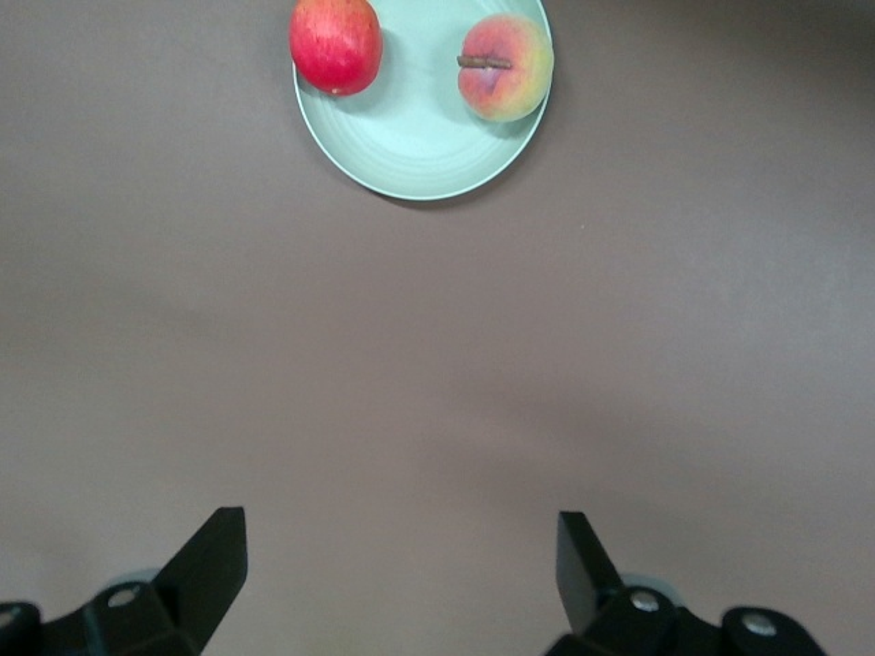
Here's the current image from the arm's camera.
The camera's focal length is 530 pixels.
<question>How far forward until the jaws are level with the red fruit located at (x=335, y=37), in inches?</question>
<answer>10.8 inches.</answer>
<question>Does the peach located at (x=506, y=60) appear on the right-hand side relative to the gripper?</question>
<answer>Yep</answer>
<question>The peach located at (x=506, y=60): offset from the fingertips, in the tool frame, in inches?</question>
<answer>Measured from the fingertips in the gripper frame, the peach located at (x=506, y=60) lies 2.6 inches right, 9.6 inches up and 11.2 inches forward.</answer>
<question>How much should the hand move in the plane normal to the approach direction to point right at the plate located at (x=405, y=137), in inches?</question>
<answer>In the end effector's frame, pointing the fingers straight at the plate located at (x=405, y=137) calls for a shift of 0.7 inches left and 7.8 inches up.</answer>
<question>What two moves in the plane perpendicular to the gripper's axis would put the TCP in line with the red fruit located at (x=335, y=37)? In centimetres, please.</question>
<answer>It's 6.8 centimetres left and 25.6 centimetres up in the gripper's frame.</answer>
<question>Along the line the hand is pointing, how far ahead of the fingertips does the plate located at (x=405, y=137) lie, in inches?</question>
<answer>13.8 inches or so.</answer>
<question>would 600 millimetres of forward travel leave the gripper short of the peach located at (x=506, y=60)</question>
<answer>Nope</answer>
